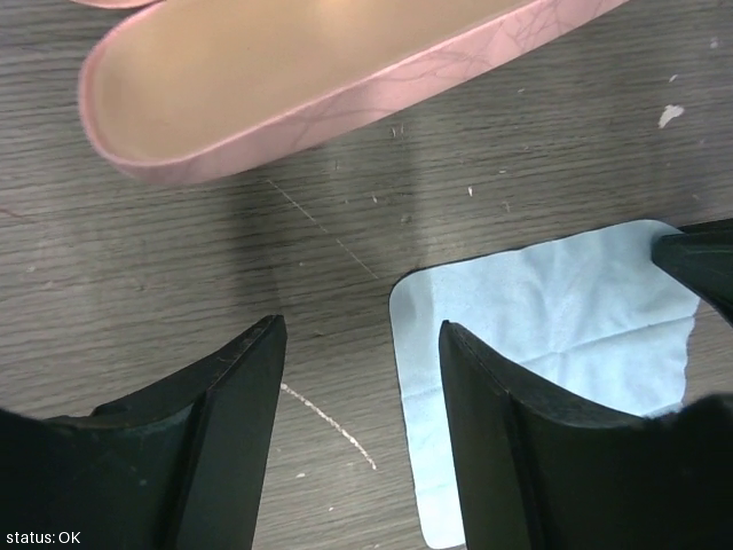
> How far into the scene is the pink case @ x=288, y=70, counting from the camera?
~10.5 centimetres
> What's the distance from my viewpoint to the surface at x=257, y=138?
~8.8 centimetres
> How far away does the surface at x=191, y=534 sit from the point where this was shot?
~7.7 centimetres
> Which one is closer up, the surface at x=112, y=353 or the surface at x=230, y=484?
The surface at x=230, y=484
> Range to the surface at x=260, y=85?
~10.3 centimetres
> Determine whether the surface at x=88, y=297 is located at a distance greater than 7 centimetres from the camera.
Yes
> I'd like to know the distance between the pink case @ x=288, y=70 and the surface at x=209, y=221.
~5.7 centimetres
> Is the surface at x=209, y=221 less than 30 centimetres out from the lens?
Yes
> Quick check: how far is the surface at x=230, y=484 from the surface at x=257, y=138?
~7.1 centimetres
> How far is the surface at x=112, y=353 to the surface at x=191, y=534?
~9.0 centimetres
